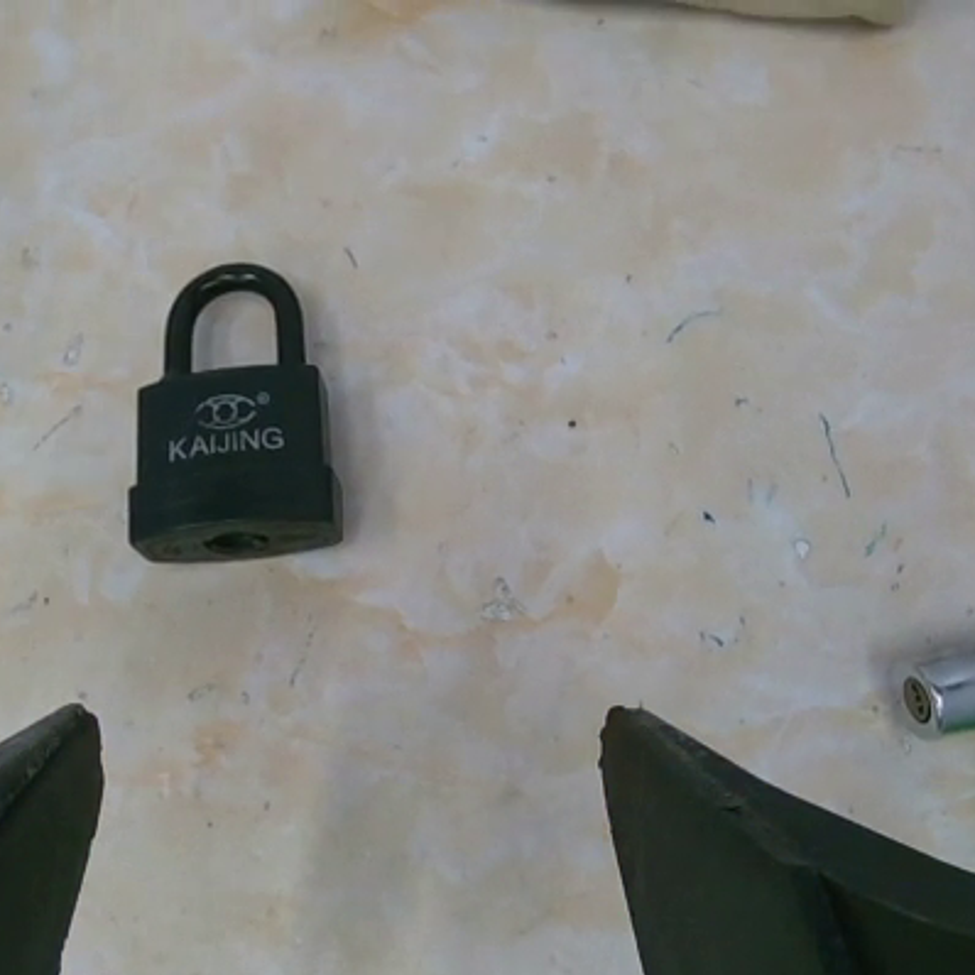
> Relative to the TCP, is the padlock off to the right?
no
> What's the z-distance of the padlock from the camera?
253 mm
